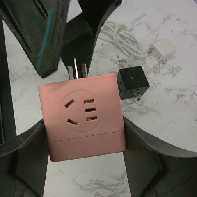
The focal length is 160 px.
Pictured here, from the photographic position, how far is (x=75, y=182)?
0.327 m

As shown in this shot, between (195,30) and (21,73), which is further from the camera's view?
(195,30)

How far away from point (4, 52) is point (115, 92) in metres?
0.449

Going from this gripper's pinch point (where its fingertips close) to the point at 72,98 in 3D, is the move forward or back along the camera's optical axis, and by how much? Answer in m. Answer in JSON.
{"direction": "back", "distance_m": 0.034}

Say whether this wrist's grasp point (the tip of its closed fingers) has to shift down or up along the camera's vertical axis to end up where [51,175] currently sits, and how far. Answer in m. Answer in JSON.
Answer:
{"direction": "down", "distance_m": 0.140}

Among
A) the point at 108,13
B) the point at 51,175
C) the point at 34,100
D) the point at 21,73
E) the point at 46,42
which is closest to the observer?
the point at 46,42

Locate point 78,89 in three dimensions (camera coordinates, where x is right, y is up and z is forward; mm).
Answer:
(-15, 6, 115)

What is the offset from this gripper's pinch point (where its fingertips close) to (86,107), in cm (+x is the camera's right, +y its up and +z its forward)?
(0.2, 1.5, -3.3)

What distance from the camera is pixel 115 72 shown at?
45.5 centimetres

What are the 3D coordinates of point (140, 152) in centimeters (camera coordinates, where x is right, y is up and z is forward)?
(2.4, -3.1, 9.2)

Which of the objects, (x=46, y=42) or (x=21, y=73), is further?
(x=21, y=73)

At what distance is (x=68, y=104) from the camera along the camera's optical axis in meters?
0.116

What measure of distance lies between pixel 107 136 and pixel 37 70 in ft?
0.219

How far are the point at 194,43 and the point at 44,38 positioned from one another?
581 millimetres

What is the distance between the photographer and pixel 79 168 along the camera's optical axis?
1.115 feet

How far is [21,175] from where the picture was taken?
0.075 metres

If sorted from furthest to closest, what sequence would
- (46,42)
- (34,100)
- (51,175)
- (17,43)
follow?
(17,43) → (34,100) → (51,175) → (46,42)

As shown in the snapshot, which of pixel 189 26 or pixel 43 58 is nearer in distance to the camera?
pixel 43 58

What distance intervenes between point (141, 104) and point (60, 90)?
1.112ft

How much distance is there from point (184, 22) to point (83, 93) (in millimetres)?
621

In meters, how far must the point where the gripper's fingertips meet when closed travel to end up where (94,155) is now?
0.038

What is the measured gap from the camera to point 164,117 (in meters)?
0.416

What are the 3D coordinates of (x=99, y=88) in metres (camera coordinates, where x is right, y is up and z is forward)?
(0.001, 0.008, 0.116)

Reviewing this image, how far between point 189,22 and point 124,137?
0.632 metres

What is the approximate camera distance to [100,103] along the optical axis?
0.117m

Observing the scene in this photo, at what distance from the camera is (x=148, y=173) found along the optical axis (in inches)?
3.19

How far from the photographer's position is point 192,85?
1.539 ft
